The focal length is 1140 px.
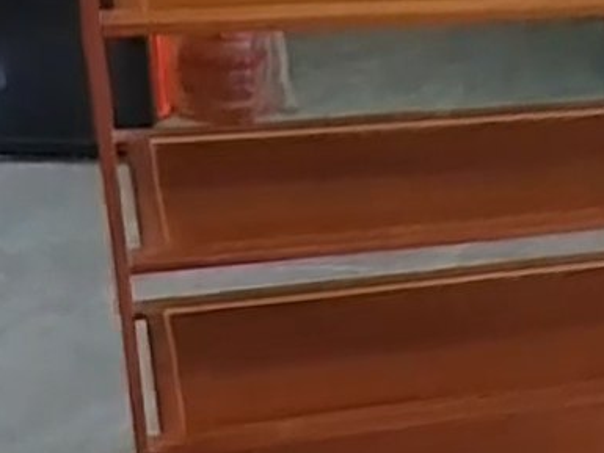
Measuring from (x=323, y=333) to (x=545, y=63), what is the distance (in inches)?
46.73

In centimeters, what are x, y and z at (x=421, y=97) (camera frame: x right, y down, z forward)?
(21.7, -23.0, 206.7)

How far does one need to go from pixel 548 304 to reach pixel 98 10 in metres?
0.637

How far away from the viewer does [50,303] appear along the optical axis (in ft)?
5.096

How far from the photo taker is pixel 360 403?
1.237 metres

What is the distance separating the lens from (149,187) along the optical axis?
0.963 m

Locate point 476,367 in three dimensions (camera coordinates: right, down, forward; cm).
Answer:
(19.1, 15.5, 123.0)

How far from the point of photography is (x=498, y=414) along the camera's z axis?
1223 mm

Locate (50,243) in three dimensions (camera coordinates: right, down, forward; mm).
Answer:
(-347, 27, 1664)

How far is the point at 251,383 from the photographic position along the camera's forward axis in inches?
47.86

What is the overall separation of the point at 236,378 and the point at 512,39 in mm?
1262

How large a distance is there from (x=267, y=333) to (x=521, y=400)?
0.285 metres

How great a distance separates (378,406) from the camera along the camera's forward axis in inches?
48.75

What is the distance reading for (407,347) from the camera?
123.6 centimetres

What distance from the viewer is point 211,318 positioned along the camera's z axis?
47.36 inches

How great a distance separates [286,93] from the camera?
1.969m
